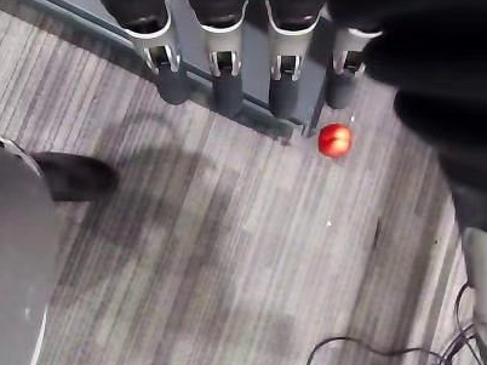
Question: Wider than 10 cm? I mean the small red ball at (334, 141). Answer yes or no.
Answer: no

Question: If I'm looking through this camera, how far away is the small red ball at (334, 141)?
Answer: 65.0 cm

